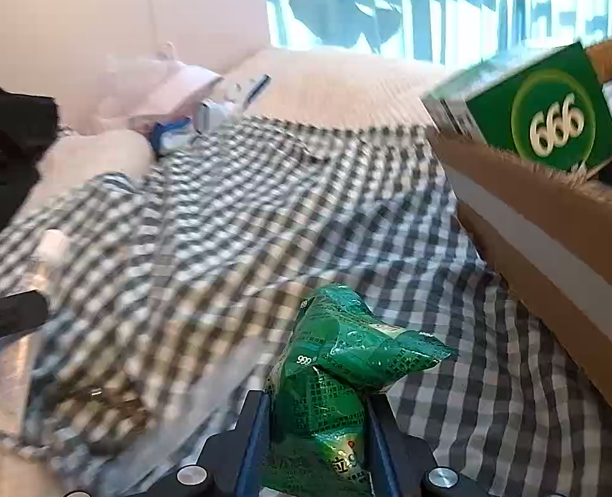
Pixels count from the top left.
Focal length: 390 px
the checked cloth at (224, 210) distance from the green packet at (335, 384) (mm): 326
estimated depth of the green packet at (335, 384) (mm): 104
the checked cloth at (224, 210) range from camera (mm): 405
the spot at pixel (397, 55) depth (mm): 1290
